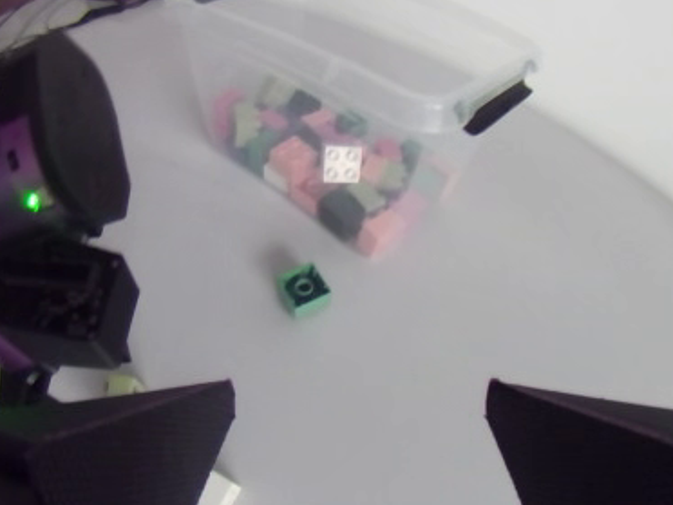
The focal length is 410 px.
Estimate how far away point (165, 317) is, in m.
0.297
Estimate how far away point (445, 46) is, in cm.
32.1
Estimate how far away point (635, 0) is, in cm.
35.1
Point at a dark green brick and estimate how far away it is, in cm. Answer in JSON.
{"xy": [306, 288], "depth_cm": 31.2}
